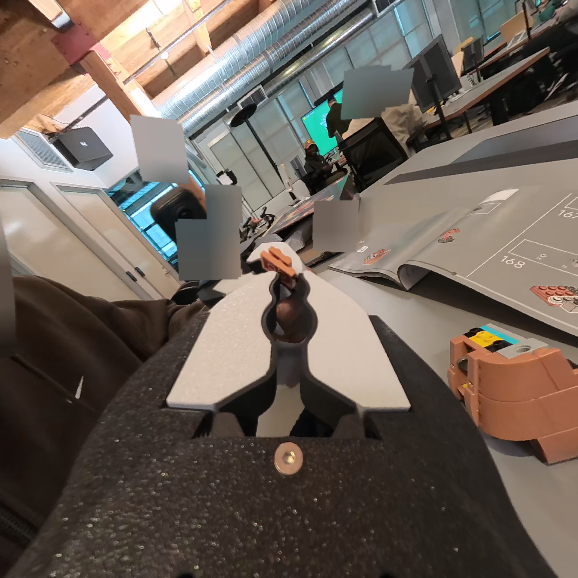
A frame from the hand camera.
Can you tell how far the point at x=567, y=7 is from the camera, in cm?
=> Approximately 224.8 cm.
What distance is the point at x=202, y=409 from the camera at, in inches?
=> Approximately 2.5 in.
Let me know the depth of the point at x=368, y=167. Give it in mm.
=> Approximately 2218 mm.
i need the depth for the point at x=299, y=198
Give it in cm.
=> Approximately 256.6 cm.
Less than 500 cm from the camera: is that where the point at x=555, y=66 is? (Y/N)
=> Y.
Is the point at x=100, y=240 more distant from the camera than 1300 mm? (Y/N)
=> Y.
